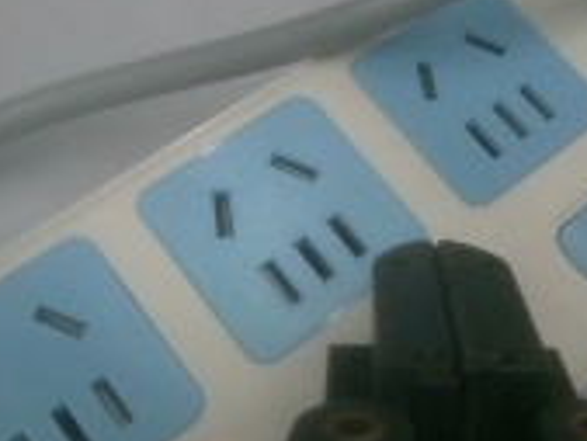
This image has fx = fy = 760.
<question>For this image, determine the depth of the power strip at [536, 133]. Reply in plain English.</question>
<answer>The power strip at [536, 133] sits about 12.6 cm away.</answer>
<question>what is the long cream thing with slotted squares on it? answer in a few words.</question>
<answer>a power strip</answer>
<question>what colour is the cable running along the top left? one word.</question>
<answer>grey</answer>
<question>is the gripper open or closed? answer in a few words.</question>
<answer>it looks closed</answer>
<question>Is distance camera to point [349, 210] smaller than 20 cm?</question>
<answer>Yes</answer>
<question>Point [64, 439] is it farther from camera than point [64, 203]?</question>
<answer>No</answer>
<question>Please verify whether the lens is less than 20 cm from point [317, 32].</question>
<answer>Yes</answer>
